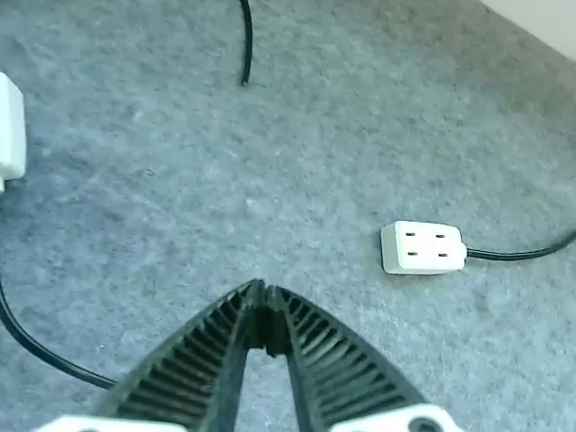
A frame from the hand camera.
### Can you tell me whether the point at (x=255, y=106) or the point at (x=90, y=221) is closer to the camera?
The point at (x=90, y=221) is the nearer one.

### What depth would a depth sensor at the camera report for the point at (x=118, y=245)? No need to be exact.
The point at (x=118, y=245) sits about 22 centimeters away.

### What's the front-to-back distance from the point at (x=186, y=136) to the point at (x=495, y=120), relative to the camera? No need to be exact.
Depth difference is 10 centimeters.

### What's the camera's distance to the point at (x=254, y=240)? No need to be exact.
Close to 24 centimeters.

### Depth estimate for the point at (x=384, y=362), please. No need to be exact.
I'd say 9 centimeters.

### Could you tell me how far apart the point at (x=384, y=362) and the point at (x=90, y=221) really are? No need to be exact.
Just about 18 centimeters.

